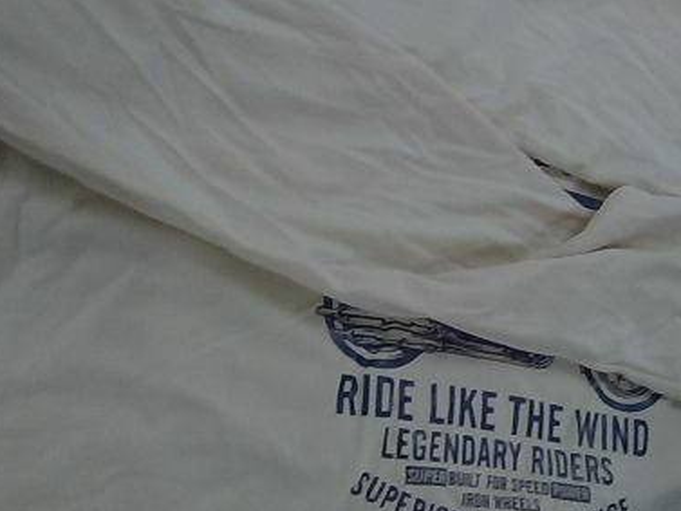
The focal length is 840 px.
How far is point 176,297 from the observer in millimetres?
321

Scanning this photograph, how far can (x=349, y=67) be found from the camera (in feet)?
1.198

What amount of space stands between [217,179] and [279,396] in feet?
0.288

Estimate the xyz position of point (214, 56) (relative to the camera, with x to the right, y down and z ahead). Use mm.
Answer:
(-50, -79, 346)

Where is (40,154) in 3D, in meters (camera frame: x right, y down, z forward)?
(-0.107, -0.036, 0.315)

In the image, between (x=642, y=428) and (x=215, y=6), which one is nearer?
(x=215, y=6)

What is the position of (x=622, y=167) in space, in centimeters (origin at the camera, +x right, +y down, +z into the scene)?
(13.8, -4.4, 40.4)

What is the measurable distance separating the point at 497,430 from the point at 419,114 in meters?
0.143

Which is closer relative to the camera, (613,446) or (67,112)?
(67,112)

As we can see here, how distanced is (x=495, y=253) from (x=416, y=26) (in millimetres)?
109

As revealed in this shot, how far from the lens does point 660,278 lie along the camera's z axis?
394 millimetres

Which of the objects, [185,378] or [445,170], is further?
[445,170]

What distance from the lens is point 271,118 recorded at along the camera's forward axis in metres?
0.349

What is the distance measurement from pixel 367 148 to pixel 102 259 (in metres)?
0.118

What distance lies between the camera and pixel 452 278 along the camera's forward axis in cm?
35.7

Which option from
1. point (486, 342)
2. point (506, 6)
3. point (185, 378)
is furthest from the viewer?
point (506, 6)

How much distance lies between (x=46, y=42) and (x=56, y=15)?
1.2cm

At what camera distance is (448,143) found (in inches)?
14.75

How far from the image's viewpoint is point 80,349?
0.306 metres

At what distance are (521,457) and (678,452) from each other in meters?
0.086

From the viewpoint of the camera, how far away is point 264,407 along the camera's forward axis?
0.323m

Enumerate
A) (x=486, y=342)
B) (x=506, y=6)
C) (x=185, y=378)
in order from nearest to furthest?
(x=185, y=378), (x=486, y=342), (x=506, y=6)

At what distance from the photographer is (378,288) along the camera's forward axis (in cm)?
34.2
